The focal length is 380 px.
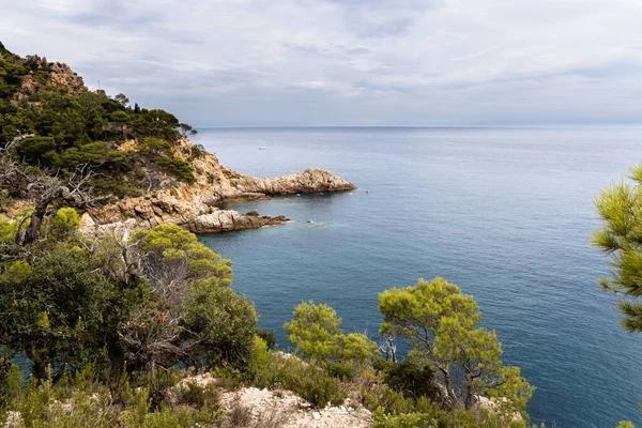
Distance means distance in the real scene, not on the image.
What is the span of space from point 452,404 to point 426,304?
4664mm

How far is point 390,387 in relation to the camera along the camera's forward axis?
16422 millimetres

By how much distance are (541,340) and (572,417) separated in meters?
7.21

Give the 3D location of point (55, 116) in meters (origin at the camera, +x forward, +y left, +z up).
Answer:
(54.44, 37.62, 13.85)

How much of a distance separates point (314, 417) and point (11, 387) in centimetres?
743

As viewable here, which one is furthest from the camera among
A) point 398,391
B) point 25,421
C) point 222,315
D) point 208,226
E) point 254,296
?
point 208,226

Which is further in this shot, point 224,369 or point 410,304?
point 410,304

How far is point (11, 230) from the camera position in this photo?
16359 mm

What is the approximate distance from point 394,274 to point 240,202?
41256mm

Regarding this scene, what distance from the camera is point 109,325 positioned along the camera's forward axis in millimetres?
11078

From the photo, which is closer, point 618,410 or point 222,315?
point 222,315

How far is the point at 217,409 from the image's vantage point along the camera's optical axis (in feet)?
33.1

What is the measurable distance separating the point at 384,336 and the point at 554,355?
1146 centimetres

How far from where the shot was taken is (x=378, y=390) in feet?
47.6

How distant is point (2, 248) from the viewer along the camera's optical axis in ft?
32.9

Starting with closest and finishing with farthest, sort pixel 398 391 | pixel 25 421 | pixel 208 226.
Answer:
pixel 25 421 → pixel 398 391 → pixel 208 226

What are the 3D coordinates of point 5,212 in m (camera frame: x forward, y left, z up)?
(40.34, 33.04, 0.17)

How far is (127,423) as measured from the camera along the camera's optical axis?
22.9 ft

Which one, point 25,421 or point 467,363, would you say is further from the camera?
point 467,363

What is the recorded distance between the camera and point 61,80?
6825cm

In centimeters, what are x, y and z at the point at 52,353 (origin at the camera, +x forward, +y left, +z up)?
(1018, 709, -369)

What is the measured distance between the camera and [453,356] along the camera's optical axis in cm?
1828

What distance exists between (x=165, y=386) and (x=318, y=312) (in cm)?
1136
